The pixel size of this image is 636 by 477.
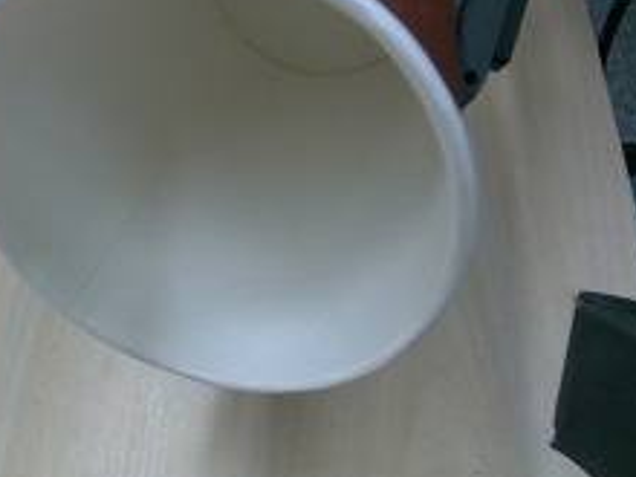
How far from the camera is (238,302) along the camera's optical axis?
0.13 m

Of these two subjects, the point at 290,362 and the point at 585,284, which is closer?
the point at 290,362

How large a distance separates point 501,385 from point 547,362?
0.60 inches

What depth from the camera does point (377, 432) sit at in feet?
0.59

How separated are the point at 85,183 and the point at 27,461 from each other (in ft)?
0.33

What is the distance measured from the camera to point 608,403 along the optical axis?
8.3 cm

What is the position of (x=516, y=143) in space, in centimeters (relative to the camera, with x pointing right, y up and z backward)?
(6.6, 3.2, -23.3)

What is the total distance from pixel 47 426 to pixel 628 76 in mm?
1149

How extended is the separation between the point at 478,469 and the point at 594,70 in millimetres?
153

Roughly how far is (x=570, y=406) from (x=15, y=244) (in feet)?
0.32

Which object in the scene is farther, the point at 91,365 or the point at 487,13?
the point at 91,365

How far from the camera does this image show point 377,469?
0.17m

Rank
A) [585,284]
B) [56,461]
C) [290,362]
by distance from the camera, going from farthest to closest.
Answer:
[585,284]
[56,461]
[290,362]

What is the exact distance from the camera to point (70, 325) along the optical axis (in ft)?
0.65

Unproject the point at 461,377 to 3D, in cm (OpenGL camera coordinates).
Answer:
(4.0, -4.0, -18.9)

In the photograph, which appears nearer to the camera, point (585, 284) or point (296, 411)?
point (296, 411)

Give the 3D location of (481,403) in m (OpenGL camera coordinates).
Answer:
(0.045, -0.046, -0.185)

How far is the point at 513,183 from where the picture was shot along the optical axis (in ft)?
0.74

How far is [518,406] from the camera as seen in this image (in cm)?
18.5

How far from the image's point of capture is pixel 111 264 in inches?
5.08

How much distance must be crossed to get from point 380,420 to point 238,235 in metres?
0.08

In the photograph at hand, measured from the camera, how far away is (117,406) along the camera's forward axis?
18.3 centimetres

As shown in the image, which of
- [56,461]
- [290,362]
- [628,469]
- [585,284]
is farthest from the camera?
[585,284]
